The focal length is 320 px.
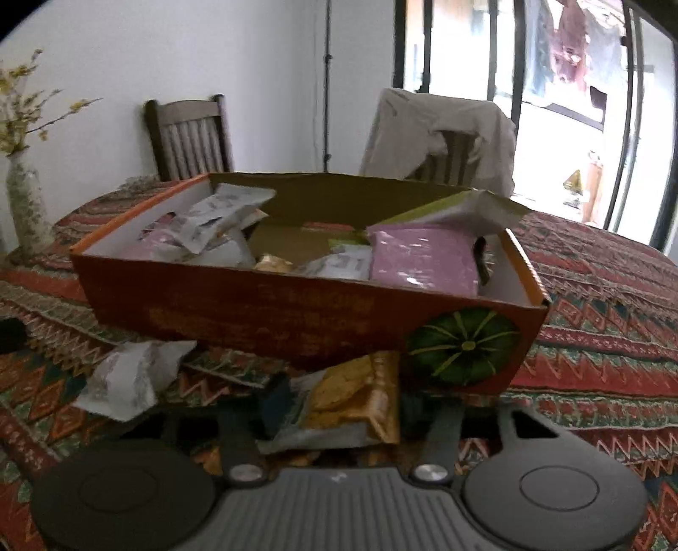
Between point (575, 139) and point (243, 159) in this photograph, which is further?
point (575, 139)

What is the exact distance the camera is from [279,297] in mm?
154

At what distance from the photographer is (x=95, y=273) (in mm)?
178

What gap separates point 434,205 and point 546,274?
0.626ft

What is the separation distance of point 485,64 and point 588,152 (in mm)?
2341

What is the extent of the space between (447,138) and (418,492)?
1.12m

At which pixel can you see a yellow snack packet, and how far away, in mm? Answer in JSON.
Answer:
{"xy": [352, 399], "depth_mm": 117}

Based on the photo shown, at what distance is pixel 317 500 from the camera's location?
0.158 feet

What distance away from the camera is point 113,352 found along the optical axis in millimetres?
159

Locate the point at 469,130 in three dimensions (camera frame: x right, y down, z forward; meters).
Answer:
(0.435, -0.590, 0.875)

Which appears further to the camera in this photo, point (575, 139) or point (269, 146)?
point (575, 139)

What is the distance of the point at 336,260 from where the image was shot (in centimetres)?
19.1

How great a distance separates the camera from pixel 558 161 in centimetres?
262.7

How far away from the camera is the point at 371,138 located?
103.4 centimetres

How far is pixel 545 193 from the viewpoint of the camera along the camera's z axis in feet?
9.43

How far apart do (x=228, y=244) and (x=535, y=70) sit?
2.55m

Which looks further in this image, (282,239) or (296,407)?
(282,239)

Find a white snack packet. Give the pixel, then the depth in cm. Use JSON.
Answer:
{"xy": [131, 373], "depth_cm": 14.5}

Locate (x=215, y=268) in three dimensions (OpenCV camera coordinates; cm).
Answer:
(-6.3, -1.9, 15.0)
